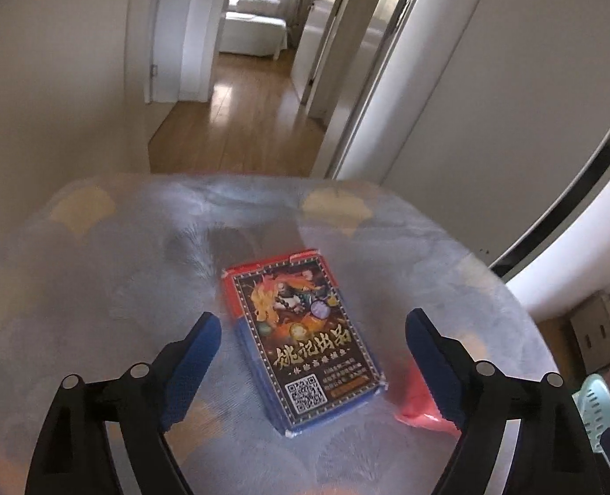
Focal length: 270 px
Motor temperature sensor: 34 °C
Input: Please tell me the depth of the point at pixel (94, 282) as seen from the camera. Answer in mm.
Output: 128 mm
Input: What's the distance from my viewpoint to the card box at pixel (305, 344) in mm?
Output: 130 mm
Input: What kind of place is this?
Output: Inside a home.
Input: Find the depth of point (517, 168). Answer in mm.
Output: 415 mm
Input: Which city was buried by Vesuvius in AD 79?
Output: Pompeii.
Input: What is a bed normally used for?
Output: Sleeping or resting.
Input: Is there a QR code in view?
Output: Yes, there is one.
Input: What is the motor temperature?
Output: 34 °C
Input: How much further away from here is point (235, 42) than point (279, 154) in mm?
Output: 872 mm
